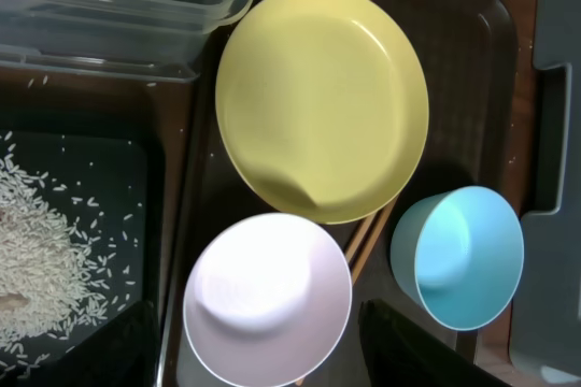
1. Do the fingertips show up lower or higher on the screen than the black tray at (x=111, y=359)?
higher
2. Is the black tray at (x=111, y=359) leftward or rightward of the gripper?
left
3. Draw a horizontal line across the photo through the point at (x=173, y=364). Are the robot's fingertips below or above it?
above
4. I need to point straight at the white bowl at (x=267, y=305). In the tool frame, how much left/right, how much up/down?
right 9 millimeters; down 130 millimeters
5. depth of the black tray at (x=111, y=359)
roughly 70 millimeters
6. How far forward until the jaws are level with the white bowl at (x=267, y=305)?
roughly 140 millimeters
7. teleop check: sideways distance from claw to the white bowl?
right 9 millimeters
